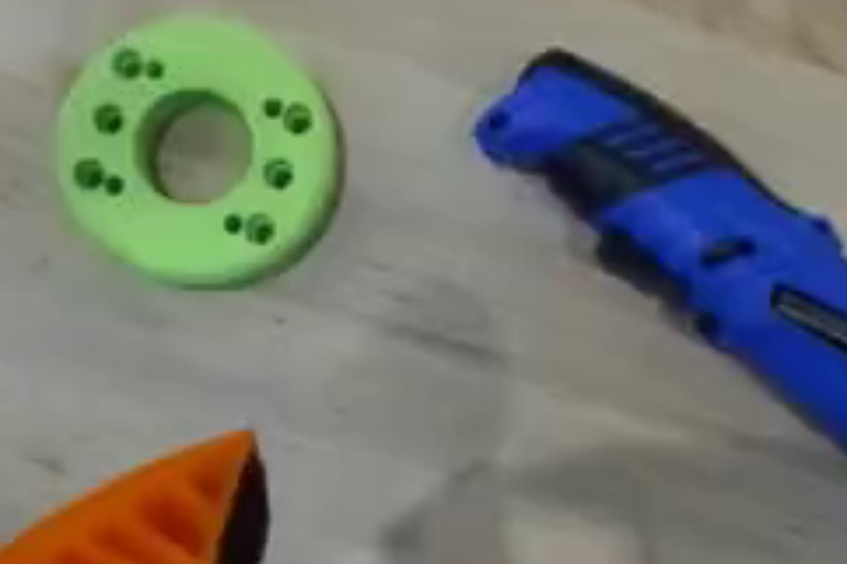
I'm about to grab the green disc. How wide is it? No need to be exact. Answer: 9 centimeters.
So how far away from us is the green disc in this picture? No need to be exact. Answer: 42 centimeters.
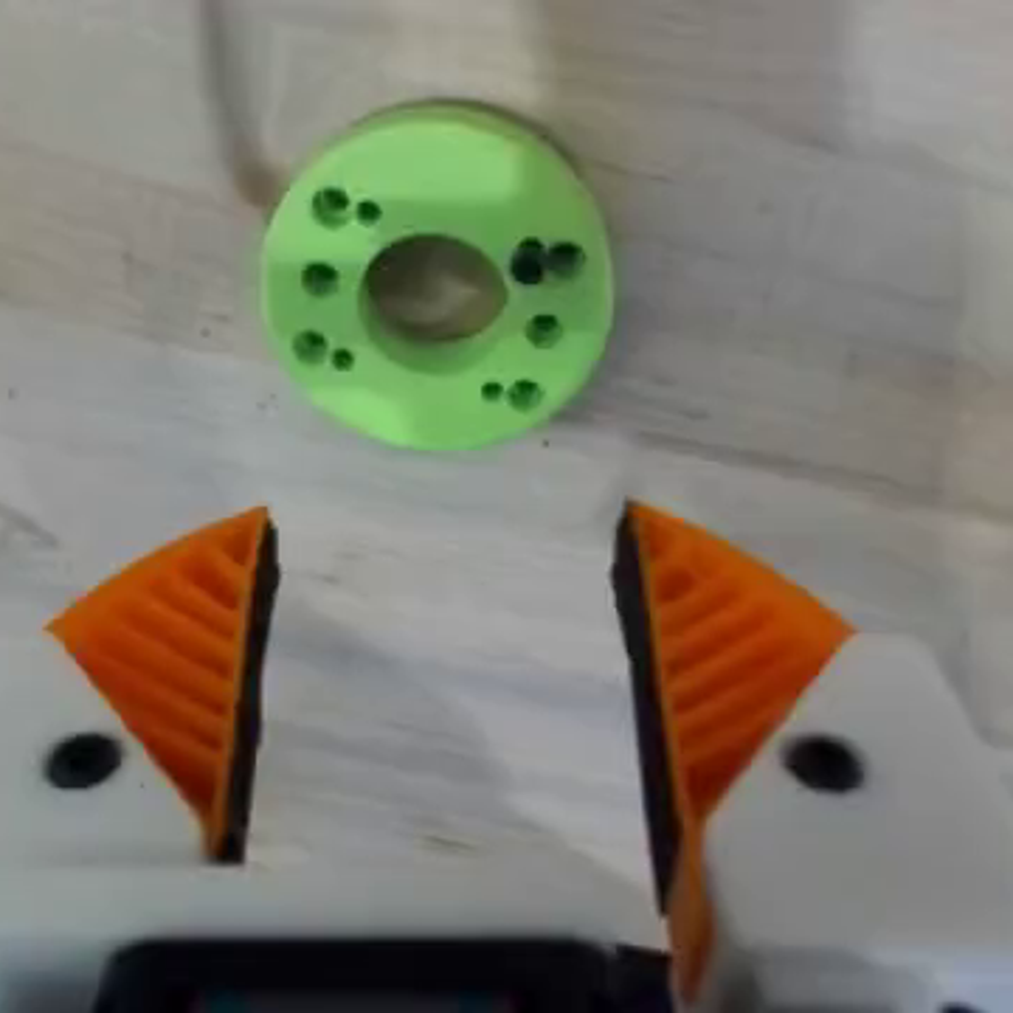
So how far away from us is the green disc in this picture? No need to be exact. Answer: 27 centimeters.
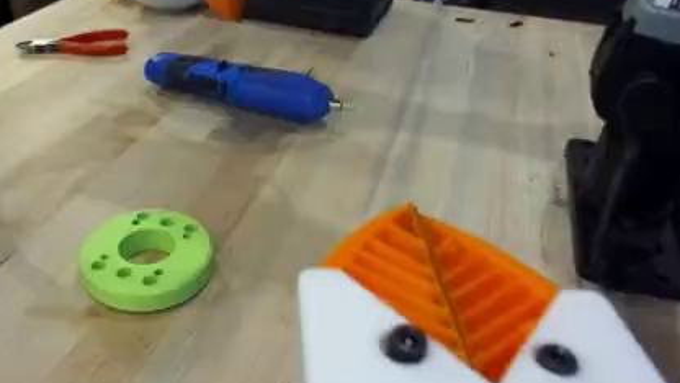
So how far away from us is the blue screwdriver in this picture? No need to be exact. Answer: 57 centimeters.
